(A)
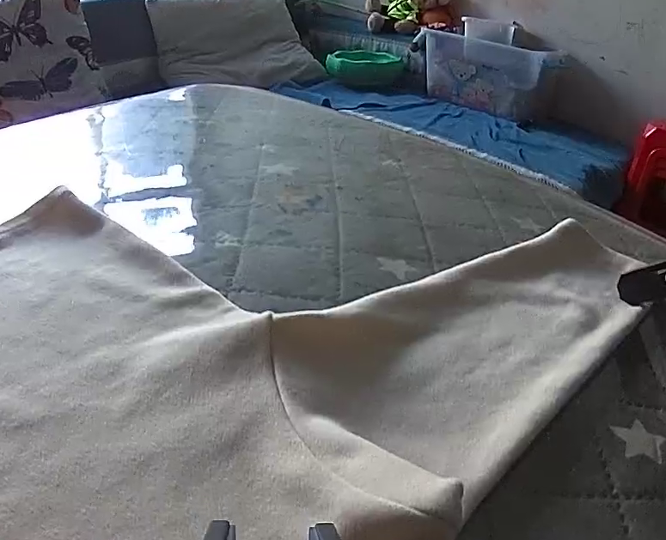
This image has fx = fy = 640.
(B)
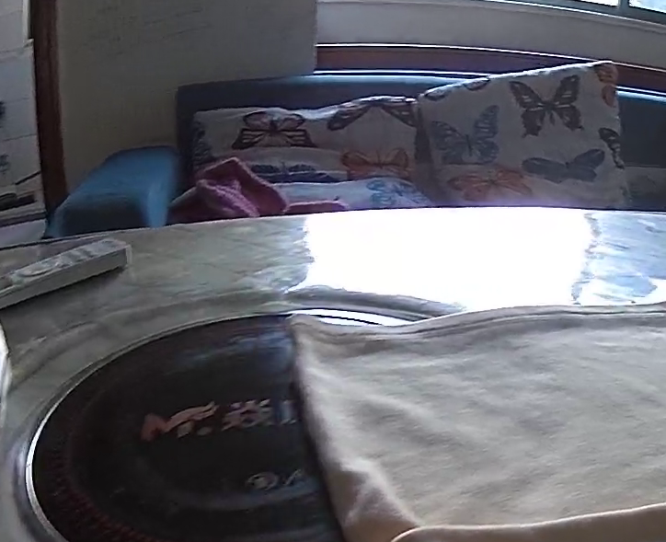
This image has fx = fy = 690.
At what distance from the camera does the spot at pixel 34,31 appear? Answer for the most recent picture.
1.89 meters
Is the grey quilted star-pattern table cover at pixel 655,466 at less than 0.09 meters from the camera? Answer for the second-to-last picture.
no
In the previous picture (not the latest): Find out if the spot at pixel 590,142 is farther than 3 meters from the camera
no
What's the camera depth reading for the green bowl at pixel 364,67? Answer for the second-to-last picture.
2.14 meters
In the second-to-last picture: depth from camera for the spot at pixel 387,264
0.34 meters
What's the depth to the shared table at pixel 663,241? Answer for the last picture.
0.58 meters
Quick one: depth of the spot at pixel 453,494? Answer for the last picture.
0.25 meters
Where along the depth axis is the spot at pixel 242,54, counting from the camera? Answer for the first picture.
2.20 meters
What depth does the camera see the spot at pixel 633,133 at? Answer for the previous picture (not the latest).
1.97 meters
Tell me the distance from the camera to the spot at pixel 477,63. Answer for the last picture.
2.37 meters
